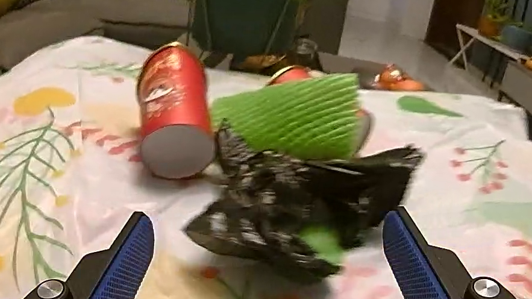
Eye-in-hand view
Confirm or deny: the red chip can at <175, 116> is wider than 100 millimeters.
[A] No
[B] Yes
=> A
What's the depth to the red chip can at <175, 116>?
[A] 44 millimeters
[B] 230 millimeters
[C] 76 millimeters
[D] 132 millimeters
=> B
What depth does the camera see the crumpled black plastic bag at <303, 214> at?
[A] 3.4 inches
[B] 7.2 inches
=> B
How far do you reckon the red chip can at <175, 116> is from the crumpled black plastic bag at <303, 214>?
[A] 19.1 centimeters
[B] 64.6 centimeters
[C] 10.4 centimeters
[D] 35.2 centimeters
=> C
